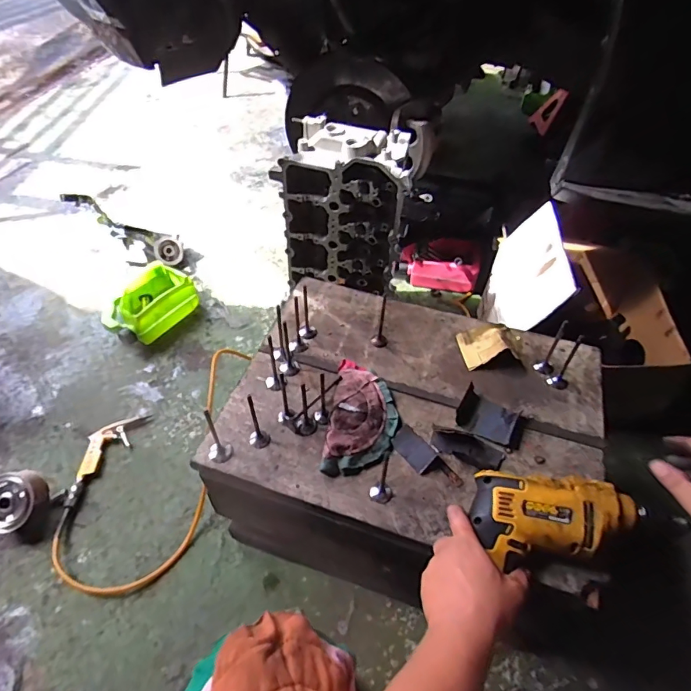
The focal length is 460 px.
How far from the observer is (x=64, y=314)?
1.177 meters

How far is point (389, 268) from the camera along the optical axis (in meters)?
0.959

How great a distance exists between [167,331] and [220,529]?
489mm

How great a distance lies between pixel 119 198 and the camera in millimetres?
1504

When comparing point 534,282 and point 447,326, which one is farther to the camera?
point 534,282

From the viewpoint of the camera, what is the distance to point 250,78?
213.1cm

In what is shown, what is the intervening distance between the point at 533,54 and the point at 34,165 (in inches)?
64.30

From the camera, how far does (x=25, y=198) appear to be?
148.2 centimetres

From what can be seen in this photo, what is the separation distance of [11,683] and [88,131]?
1753mm

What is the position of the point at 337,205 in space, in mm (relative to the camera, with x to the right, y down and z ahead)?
(-14, -274, 889)

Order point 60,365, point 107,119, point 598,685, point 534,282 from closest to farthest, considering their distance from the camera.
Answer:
point 598,685, point 534,282, point 60,365, point 107,119

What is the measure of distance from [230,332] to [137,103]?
1.367 metres

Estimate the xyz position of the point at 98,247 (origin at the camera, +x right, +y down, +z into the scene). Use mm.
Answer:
(-717, -286, 1344)

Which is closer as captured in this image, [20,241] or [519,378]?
[519,378]

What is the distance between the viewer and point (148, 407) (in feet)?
3.339

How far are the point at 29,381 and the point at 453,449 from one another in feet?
3.165

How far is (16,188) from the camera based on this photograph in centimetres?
151.2

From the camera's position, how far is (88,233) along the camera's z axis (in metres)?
1.395

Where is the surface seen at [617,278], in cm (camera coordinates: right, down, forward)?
(64.8, -16.0, 107.9)

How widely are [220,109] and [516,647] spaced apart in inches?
79.76

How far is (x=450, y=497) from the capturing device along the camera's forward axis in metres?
0.602

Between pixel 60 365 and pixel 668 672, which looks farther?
pixel 60 365

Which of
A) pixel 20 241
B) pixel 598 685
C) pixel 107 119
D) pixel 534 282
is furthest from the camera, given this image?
pixel 107 119
